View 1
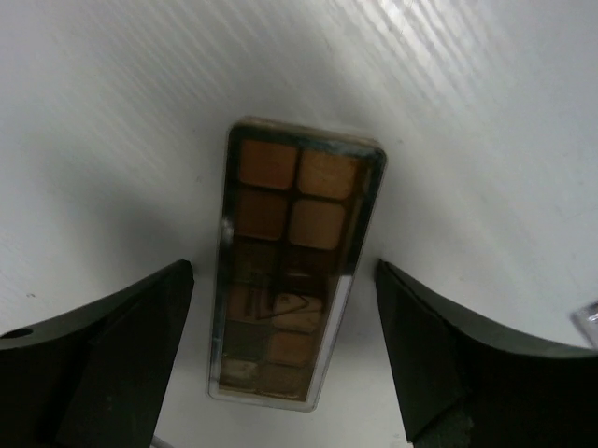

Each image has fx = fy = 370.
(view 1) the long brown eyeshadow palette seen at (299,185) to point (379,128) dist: 1.3 inches
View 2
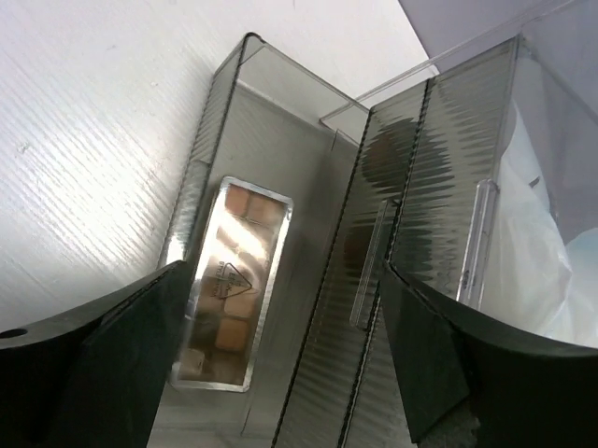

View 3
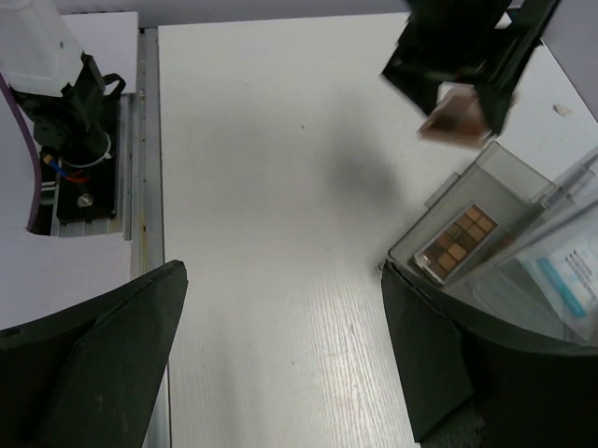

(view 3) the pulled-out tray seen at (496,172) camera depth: 21.3 inches
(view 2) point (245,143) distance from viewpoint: 10.4 inches
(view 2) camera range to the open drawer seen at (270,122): 10.9 inches
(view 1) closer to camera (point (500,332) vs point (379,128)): point (500,332)
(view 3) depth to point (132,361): 4.0 inches
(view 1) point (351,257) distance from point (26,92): 4.9 inches
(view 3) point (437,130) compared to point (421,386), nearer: point (421,386)
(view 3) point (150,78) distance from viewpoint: 22.8 inches
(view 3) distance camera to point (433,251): 18.3 inches
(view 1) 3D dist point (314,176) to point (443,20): 2.4 inches
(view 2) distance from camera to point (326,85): 12.2 inches
